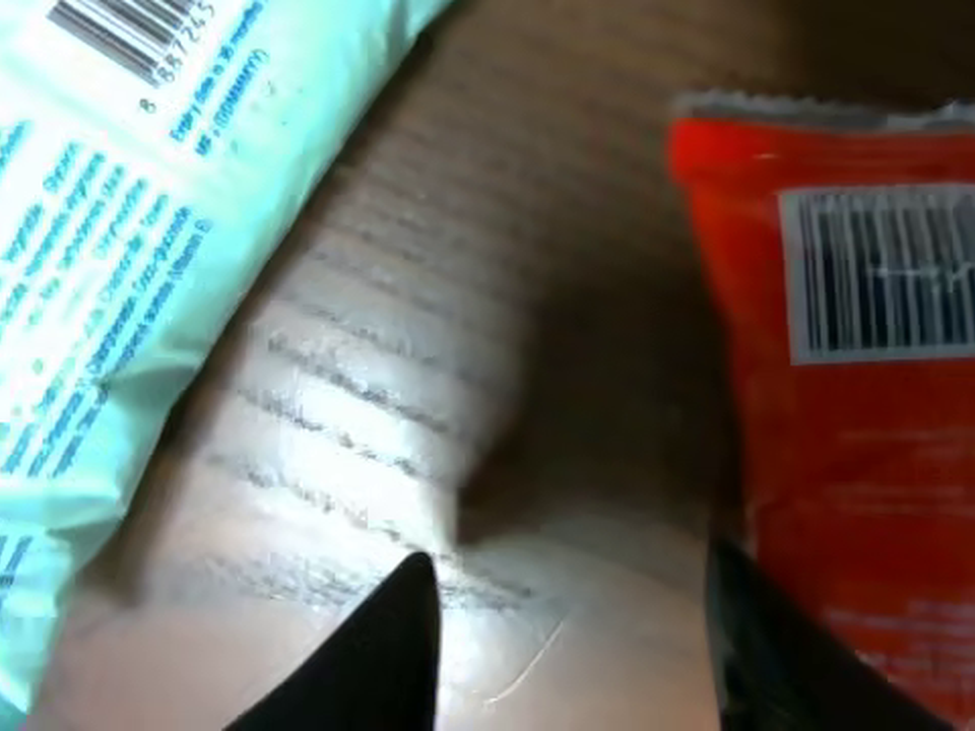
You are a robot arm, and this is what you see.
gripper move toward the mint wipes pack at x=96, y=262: 5.3 centimetres left, 5.0 centimetres up and 0.1 centimetres forward
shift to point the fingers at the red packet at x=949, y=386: 4.2 centimetres right and 4.0 centimetres up
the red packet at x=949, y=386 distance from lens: 6.9 centimetres
